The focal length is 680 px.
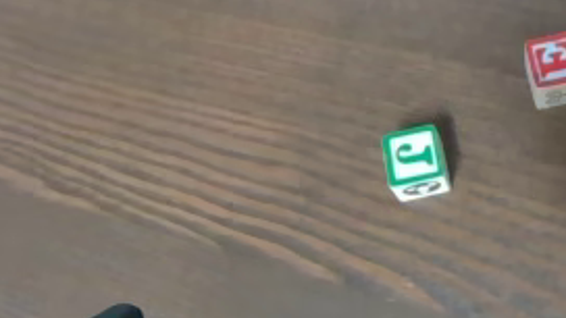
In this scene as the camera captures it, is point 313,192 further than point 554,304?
Yes

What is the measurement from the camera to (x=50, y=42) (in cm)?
50.2

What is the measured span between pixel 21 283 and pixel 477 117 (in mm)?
287

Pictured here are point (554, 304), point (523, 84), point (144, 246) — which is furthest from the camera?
point (144, 246)

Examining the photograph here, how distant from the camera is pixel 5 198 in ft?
1.55

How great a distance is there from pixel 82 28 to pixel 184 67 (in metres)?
0.09

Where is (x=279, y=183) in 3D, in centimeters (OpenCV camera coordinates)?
(0.0, 1.4, 41.0)

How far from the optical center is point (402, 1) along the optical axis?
41.8 centimetres

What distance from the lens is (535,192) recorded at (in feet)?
1.16

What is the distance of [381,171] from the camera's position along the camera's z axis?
1.281 ft

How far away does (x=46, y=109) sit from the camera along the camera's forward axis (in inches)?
19.07

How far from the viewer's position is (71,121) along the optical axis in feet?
1.56

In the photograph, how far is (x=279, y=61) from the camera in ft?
1.43

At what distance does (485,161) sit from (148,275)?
0.20 meters

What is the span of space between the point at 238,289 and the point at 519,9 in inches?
9.16

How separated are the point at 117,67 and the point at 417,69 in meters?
0.20

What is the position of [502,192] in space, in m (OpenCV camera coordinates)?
(0.121, 0.019, 0.361)

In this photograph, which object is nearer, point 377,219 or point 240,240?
point 377,219

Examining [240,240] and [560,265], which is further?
[240,240]

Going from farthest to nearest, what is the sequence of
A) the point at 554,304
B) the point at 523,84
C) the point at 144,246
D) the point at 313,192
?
1. the point at 144,246
2. the point at 313,192
3. the point at 523,84
4. the point at 554,304

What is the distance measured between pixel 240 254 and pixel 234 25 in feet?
0.49

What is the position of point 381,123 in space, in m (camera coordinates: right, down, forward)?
(0.059, -0.021, 0.399)

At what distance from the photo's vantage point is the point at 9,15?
0.52 m
